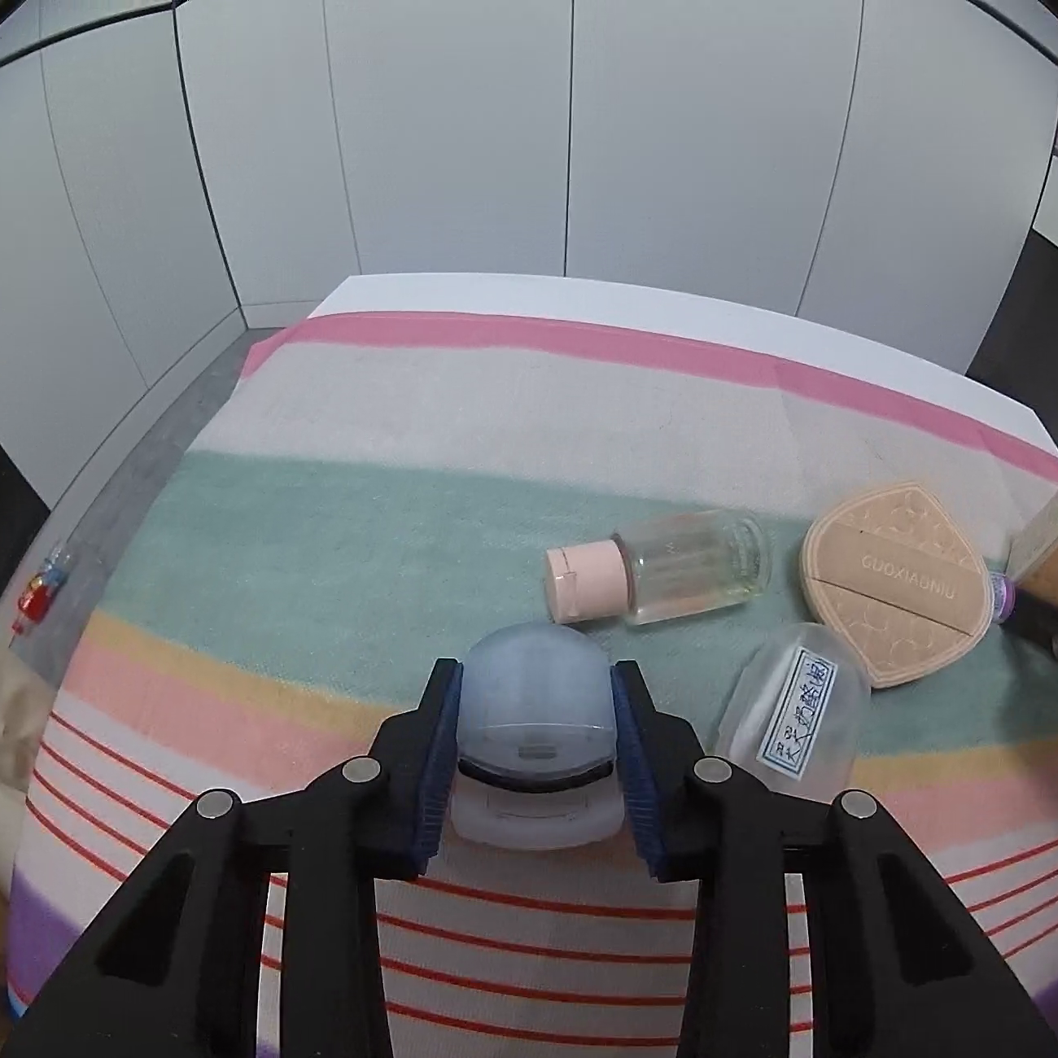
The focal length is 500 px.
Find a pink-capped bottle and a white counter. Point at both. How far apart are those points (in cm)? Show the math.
Pink-capped bottle: at (666, 570), depth ≈ 12.8 cm
White counter: at (455, 289), depth ≈ 25.7 cm
Difference across the image ≈ 17.4 cm
Depth difference = 25.7 - 12.8 = 12.9 cm
Total distance = √(difference across the image² + depth difference²) = √(17.4² + 12.9²) = 21.7 cm
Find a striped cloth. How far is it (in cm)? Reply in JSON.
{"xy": [373, 529], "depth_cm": 15.7}
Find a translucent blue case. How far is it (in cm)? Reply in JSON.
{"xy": [534, 709], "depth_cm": 11.2}
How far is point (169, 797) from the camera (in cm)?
10.2
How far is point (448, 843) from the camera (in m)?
0.10
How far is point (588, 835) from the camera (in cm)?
10.1
